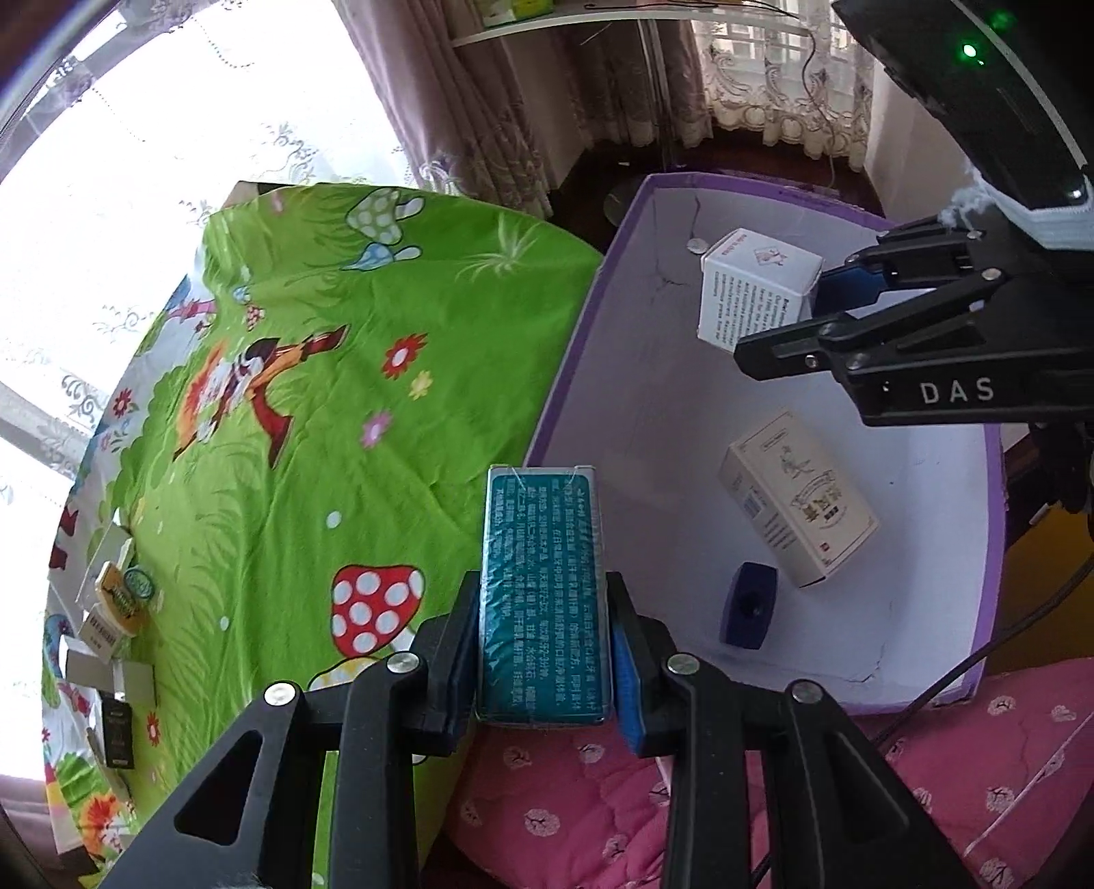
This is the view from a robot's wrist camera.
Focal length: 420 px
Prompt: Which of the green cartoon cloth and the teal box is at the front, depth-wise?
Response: teal box

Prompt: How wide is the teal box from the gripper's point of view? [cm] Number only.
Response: 3.0

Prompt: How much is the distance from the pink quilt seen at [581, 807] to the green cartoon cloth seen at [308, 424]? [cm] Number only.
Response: 28.2

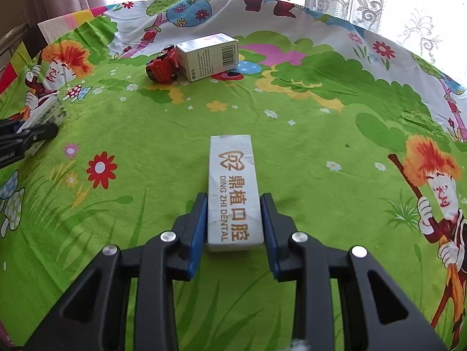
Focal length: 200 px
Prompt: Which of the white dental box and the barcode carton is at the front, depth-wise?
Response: white dental box

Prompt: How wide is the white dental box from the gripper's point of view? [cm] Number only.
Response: 2.9

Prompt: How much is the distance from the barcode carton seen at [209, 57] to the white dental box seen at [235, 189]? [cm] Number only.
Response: 16.7

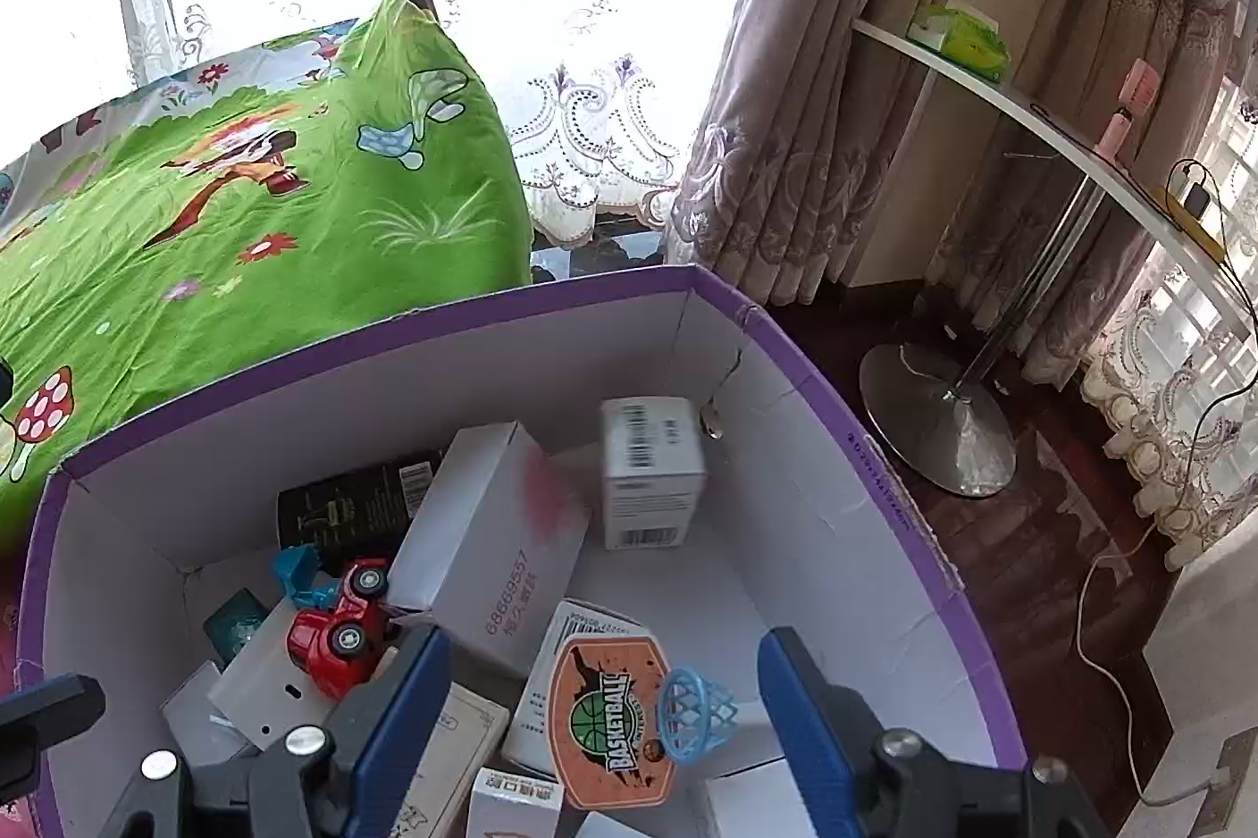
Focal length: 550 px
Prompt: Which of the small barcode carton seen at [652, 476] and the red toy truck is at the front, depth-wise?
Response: red toy truck

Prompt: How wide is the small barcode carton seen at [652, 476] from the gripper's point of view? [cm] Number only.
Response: 4.0

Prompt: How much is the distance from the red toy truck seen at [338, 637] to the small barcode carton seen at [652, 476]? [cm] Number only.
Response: 13.2

